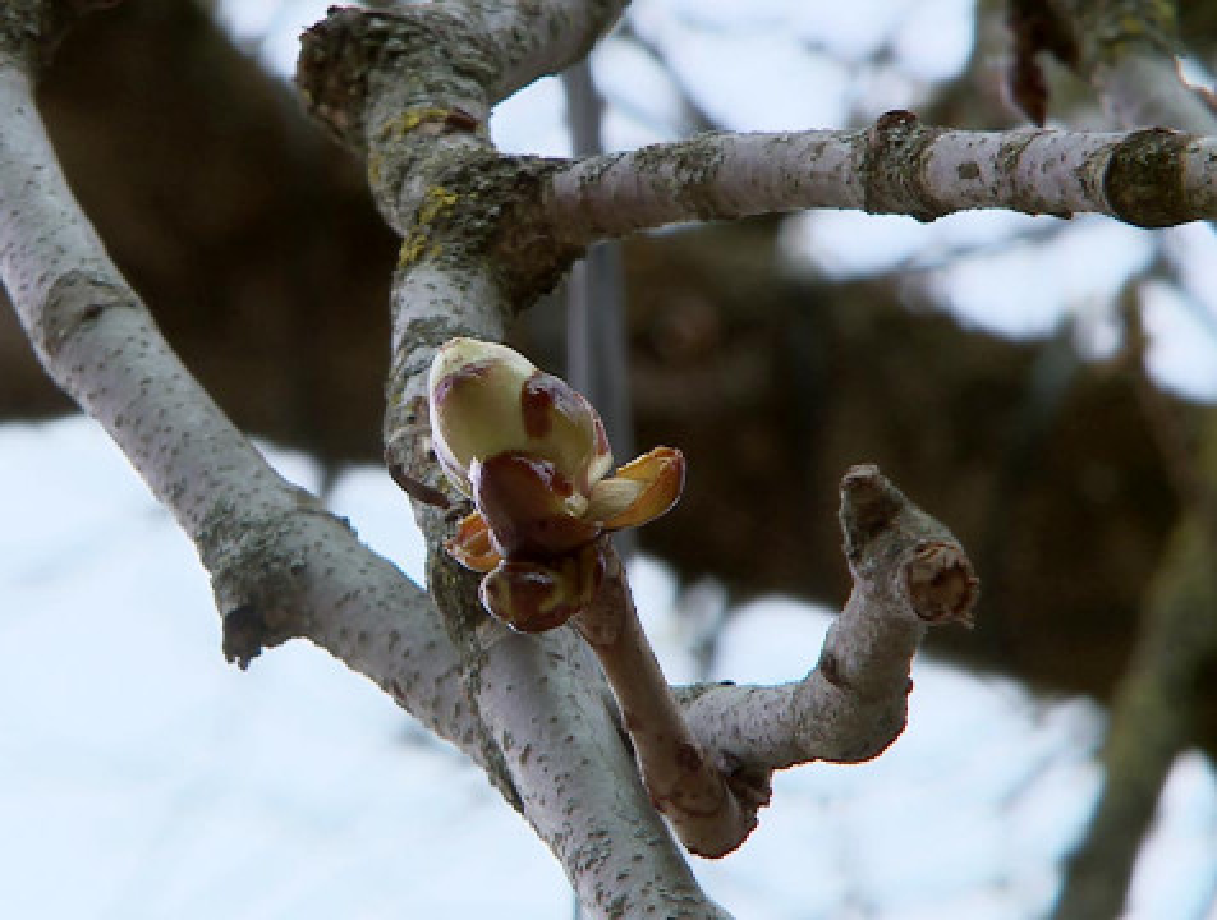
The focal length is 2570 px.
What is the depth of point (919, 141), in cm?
33.0
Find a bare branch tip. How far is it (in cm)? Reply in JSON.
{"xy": [942, 583], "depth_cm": 28.7}
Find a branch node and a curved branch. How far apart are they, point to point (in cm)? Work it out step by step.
Branch node: pixel (898, 167), depth ≈ 33.0 cm
Curved branch: pixel (852, 647), depth ≈ 30.6 cm
Gap in the image plane ≈ 6.0 cm
Depth gap = 33.0 - 30.6 = 2.4 cm
Distance = √(gap in the image plane² + depth gap²) = √(6.0² + 2.4²) = 6.5 cm
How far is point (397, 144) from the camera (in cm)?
42.0
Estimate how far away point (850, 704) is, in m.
0.310
